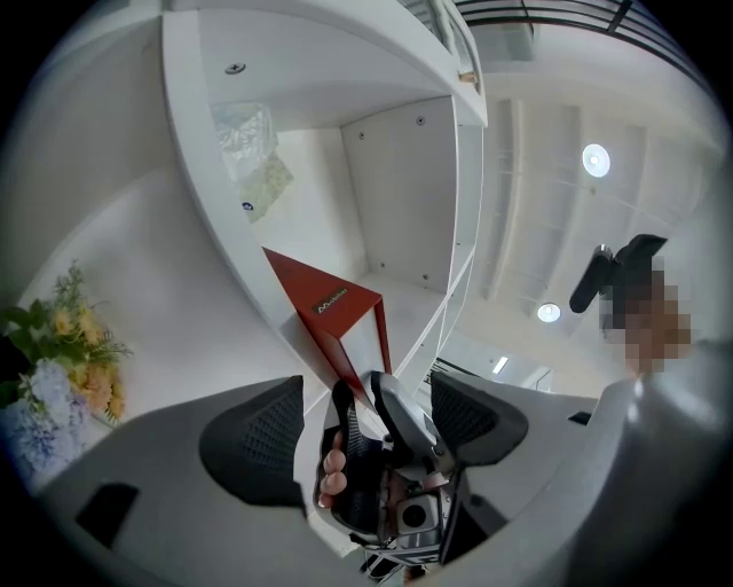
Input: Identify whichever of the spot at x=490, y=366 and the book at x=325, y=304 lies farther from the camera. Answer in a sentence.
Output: Checking the spot at x=490, y=366 against the book at x=325, y=304, the farther from the camera turns out to be the spot at x=490, y=366.
